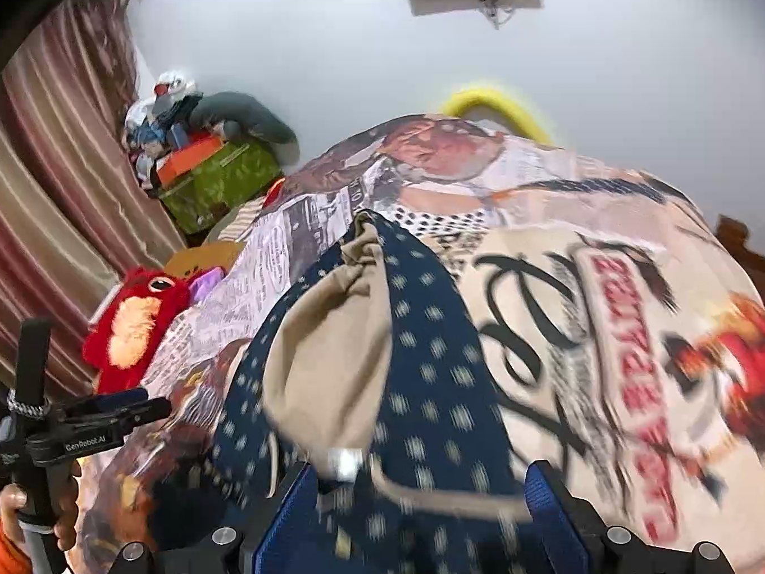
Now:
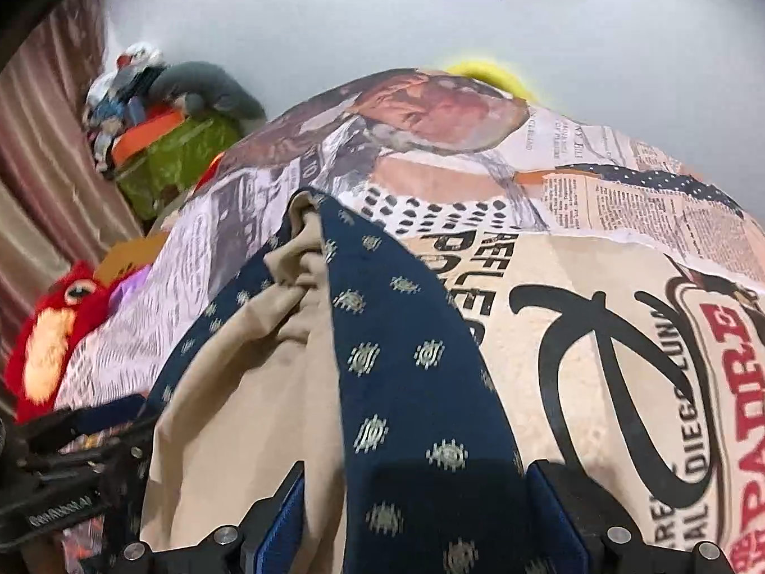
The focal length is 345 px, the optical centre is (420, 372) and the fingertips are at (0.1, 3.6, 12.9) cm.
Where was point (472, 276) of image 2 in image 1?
[456, 254]
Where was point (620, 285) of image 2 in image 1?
[537, 250]
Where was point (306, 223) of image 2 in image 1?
[366, 228]
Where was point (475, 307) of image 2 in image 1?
[455, 268]
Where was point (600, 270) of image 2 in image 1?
[528, 244]
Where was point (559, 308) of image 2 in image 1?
[499, 264]
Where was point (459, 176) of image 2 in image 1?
[454, 197]
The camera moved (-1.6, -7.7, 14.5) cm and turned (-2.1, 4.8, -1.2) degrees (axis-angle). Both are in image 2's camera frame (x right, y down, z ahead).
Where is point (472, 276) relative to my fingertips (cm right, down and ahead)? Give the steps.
In image 1: (456, 254)
Lens distortion: small
Corrected for the turn = (456, 254) rotated by (2.1, -4.8, 1.2) degrees = (430, 241)
Parallax in x = 430 - 472 = -42 px
Pixels from centre = 430 - 420 = 10 px
Depth = (focal length × move right - pixels from centre × move ahead) / parallax = (345 × (-1.6) - 10 × 14.5) / (-42) = (-552 - 145) / (-42) = -697 / (-42) = 16.6 cm
Right of the camera ≈ 2.6 cm
Down from the camera ≈ -4.8 cm
From the fingertips = (right, down, depth) - fingertips = (2.6, -4.8, 16.6) - (0.1, 3.6, 12.9) = (2.5, -8.4, 3.7) cm
Would closing now pinch that exact spot? no
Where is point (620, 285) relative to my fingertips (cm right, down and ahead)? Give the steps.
In image 1: (537, 250)
Lens distortion: too large to triangulate
Estimated depth ≈ 14.7 cm
Right of the camera ≈ 10.0 cm
Down from the camera ≈ -4.3 cm
From the fingertips = (right, down, depth) - fingertips = (10.0, -4.3, 14.7) - (0.1, 3.6, 12.9) = (9.9, -7.9, 1.8) cm
Would closing now pinch that exact spot? no
